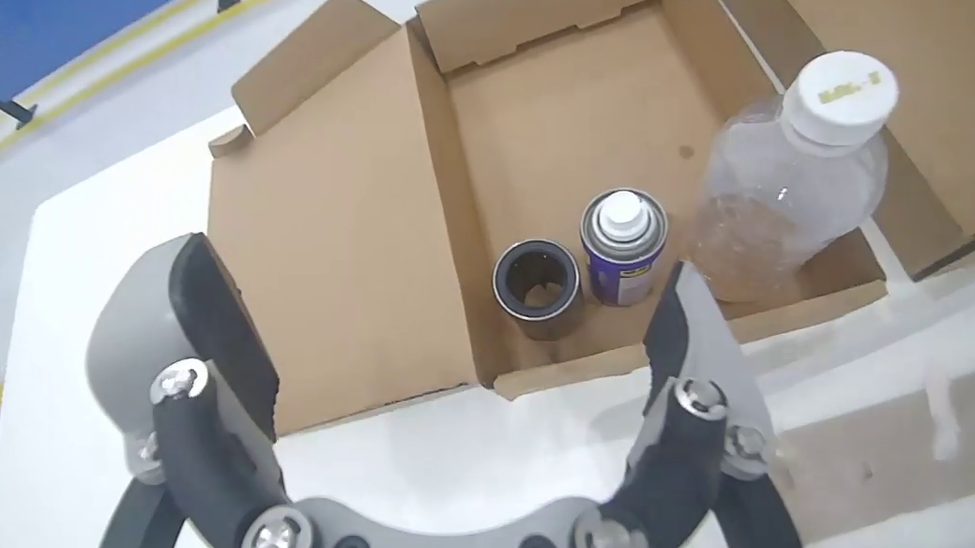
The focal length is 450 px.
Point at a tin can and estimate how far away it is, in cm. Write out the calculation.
Position in the image: (626, 225)
Edge pixels: (584, 247), (663, 247)
Apparent span = 663 − 584 = 79 px
Actual span ≈ 3.9 cm
Distance from the camera = focal length × actual span / apparent span = 450 × 3.9 / 79 = 22.2 cm
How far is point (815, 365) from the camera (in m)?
0.260
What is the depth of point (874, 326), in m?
0.257
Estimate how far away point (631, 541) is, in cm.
5.8
